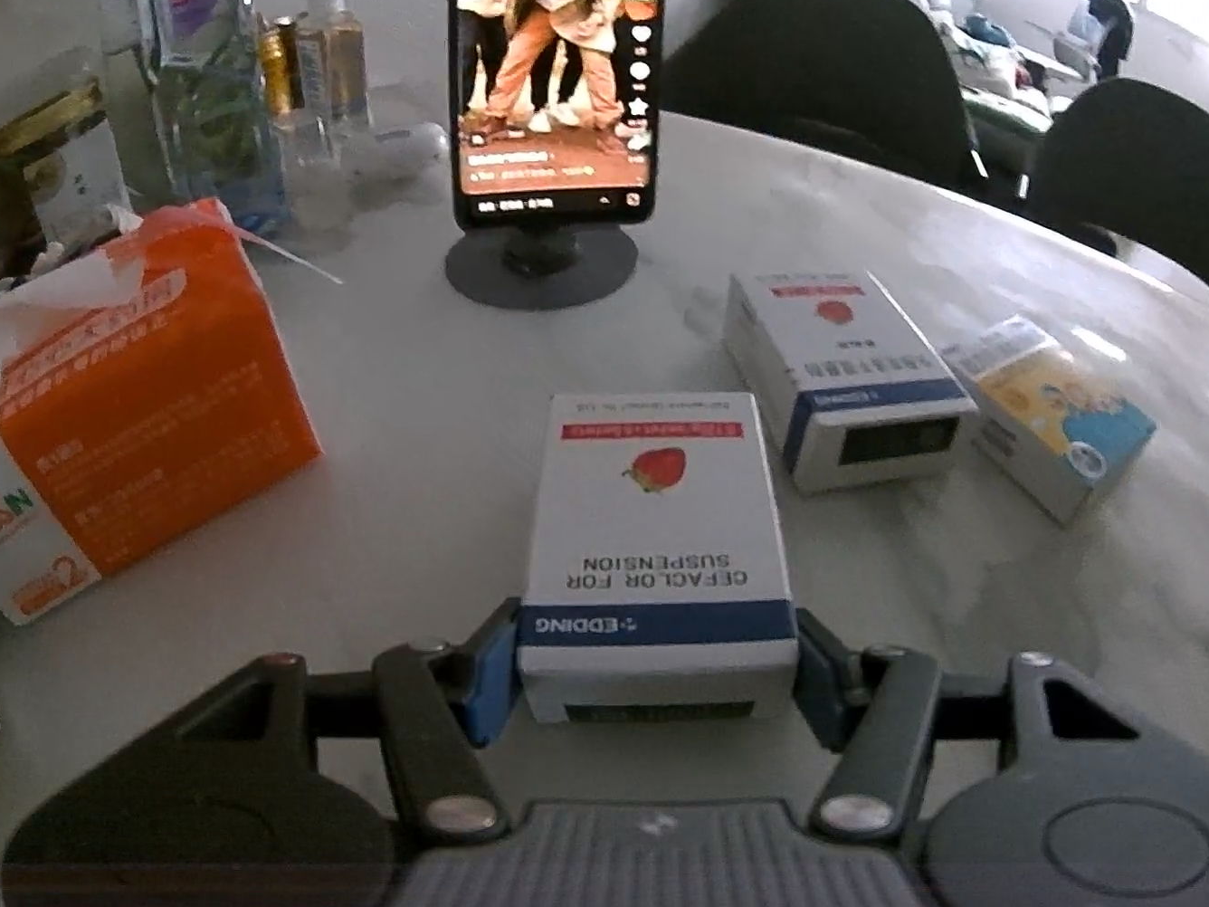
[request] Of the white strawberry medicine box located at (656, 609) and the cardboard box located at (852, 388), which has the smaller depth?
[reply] white strawberry medicine box
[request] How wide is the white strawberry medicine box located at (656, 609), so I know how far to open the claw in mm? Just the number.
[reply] 49
